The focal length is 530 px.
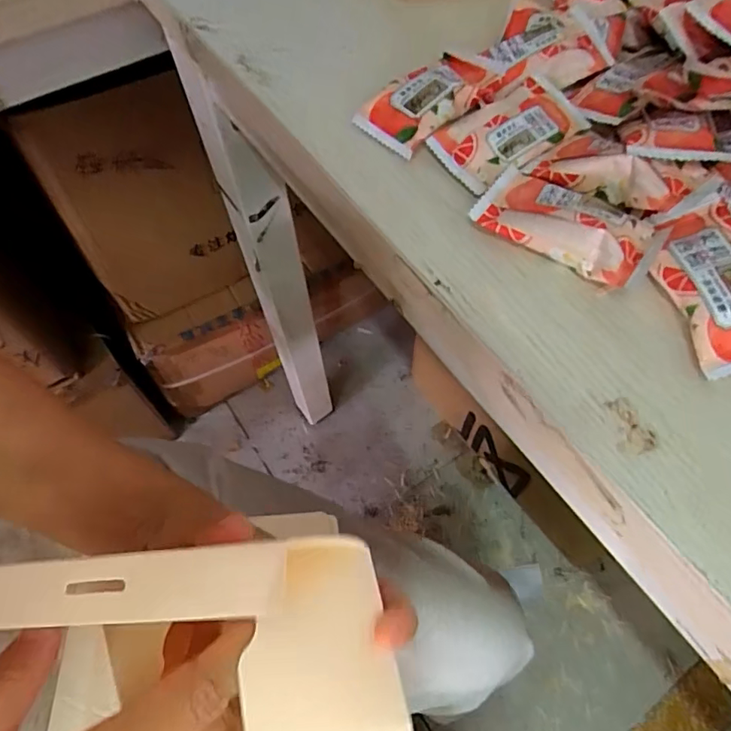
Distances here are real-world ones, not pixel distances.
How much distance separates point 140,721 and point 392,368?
870mm

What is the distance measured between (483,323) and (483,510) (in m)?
0.744

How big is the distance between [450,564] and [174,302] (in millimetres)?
546

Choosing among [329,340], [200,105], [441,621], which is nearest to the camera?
[441,621]

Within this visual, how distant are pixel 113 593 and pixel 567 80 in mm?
304

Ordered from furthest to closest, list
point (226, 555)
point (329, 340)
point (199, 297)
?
point (329, 340), point (199, 297), point (226, 555)

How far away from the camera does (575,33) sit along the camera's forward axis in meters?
0.270

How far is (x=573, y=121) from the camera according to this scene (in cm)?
25.7

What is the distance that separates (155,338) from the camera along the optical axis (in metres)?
0.728

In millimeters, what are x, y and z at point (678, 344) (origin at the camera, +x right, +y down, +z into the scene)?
(121, -8, 204)

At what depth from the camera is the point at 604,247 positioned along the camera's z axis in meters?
0.209

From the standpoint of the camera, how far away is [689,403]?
19.2 cm

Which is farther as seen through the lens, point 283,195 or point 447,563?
point 283,195

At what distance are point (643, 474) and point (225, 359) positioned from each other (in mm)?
746

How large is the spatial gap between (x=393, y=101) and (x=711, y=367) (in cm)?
18.3

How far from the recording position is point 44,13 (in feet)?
1.121

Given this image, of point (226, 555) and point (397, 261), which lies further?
point (397, 261)

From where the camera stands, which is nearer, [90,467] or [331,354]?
[90,467]

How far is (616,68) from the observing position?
0.875 feet

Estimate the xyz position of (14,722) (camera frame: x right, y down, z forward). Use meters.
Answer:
(-0.106, 0.107, 0.158)

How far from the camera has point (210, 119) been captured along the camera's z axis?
0.412 m

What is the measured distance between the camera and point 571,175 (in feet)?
0.771

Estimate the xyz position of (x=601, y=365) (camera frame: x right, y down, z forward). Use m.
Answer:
(0.090, 0.000, 0.201)
